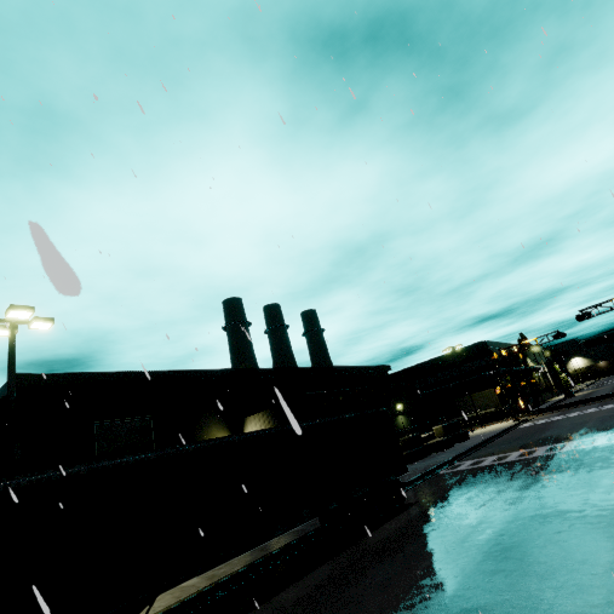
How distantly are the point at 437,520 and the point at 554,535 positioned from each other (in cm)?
454

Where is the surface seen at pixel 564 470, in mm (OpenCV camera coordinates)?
(9822, 6254, 14408)

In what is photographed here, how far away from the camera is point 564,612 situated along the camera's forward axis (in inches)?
223

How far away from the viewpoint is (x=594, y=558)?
702cm

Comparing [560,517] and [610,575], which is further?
[560,517]

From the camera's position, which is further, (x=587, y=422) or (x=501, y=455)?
(x=587, y=422)

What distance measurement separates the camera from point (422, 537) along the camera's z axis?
11231 mm

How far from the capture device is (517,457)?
2025cm

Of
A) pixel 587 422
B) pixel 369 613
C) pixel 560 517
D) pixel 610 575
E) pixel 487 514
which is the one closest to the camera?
pixel 610 575

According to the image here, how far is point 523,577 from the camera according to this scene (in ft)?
23.3

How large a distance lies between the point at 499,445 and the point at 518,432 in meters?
5.90

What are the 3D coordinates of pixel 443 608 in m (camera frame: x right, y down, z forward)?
(2.44, 5.37, 6.81)

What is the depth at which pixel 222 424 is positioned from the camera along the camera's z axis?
30765mm

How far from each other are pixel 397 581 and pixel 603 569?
401cm

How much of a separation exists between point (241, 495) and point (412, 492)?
11.5 m

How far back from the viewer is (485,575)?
7607 mm

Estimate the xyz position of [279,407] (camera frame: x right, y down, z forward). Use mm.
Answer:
(-2020, 7557, 28930)

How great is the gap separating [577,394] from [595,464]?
69009 millimetres

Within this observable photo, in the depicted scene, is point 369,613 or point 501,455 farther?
point 501,455

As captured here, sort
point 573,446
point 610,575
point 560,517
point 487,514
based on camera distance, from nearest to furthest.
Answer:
point 610,575 → point 560,517 → point 487,514 → point 573,446

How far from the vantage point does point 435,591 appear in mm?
7549

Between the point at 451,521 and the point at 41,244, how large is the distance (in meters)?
14.2

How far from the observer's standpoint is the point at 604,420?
81.3 feet
